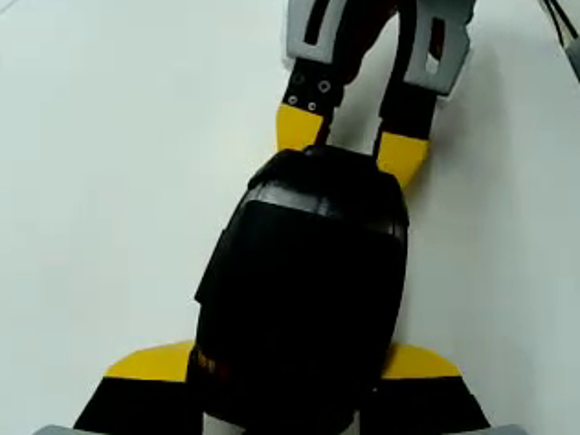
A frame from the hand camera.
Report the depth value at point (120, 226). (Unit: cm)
In camera coordinates, point (120, 226) has a depth of 17.5 centimetres.
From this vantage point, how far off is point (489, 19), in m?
Point (489, 19) lies at roughly 0.313 metres from the camera.
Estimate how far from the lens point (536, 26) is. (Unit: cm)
Point (536, 26) is at a depth of 32.2 centimetres.
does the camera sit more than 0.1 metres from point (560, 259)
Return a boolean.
true
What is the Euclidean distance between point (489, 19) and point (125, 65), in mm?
Between point (489, 19) and point (125, 65), the distance is 336 millimetres.
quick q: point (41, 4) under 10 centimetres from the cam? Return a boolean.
false
